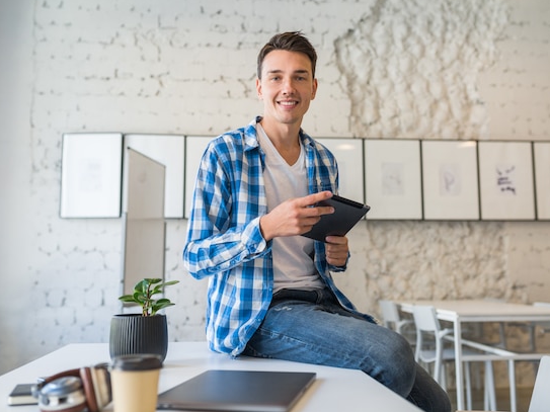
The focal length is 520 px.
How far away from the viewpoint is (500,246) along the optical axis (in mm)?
4020

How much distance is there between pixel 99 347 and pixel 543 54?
168 inches

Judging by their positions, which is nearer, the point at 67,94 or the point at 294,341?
the point at 294,341

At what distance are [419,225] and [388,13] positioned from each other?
171 centimetres

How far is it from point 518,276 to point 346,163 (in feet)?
5.28

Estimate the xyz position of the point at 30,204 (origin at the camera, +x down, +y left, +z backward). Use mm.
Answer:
(-8, 1783, -3787)

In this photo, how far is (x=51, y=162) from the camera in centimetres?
382

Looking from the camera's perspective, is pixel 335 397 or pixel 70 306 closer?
pixel 335 397

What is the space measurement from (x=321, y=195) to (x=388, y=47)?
330 cm

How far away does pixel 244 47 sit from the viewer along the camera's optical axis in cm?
400

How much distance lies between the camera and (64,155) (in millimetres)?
3784

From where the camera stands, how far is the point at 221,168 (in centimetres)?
140

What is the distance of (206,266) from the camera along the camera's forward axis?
128cm

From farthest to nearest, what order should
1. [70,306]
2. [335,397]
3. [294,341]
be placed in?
[70,306], [294,341], [335,397]

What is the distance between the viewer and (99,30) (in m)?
3.95

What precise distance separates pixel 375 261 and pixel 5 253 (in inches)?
107

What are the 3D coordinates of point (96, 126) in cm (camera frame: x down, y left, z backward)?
(-60, 133, -386)

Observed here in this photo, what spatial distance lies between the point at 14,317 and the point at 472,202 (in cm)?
350

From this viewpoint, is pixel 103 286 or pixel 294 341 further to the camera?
pixel 103 286

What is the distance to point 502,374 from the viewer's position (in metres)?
3.87

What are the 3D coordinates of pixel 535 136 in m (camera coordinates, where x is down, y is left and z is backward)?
(-0.57, -2.11, -4.15)

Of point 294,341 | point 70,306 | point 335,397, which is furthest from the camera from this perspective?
point 70,306

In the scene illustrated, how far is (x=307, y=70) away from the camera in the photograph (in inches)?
60.3
